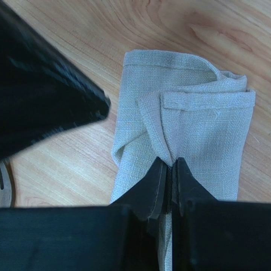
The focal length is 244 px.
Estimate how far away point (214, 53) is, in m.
0.172
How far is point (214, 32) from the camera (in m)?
0.170
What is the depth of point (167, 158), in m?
0.128
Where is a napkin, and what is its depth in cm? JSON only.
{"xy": [202, 135], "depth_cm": 14.9}
